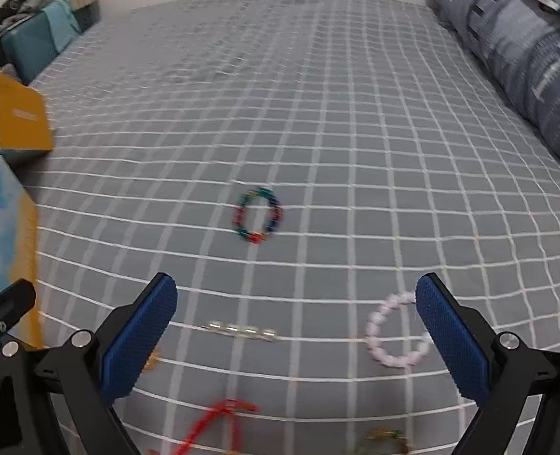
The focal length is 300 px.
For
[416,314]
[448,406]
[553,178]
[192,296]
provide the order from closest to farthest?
[448,406], [416,314], [192,296], [553,178]

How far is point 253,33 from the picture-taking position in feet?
2.33

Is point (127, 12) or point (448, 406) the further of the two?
point (127, 12)

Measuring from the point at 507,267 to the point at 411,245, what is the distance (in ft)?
0.39

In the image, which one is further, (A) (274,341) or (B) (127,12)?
(B) (127,12)

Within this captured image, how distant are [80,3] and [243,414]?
4.837 feet

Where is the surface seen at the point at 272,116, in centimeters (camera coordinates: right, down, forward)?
(-1.3, -17.8, 45.5)

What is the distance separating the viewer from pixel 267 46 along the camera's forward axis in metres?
0.65

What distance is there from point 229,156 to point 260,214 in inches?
4.57

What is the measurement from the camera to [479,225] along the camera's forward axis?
292 millimetres

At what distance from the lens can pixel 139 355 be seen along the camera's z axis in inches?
3.17

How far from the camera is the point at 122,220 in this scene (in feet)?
1.08

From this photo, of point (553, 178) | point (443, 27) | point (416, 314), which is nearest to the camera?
point (416, 314)

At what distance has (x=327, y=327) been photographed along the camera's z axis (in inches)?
9.81

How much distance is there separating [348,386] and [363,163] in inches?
10.70

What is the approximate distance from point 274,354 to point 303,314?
0.04 metres

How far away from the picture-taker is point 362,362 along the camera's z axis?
0.23m

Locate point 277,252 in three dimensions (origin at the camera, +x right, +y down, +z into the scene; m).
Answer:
(-0.002, 0.025, 0.297)

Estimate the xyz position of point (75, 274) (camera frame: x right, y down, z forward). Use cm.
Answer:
(-23.9, 6.1, 28.5)

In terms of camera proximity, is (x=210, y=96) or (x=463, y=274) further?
(x=210, y=96)

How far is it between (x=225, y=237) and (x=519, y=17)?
2.364 feet

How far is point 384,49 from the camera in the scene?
24.65 inches

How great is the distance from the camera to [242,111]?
18.47 inches
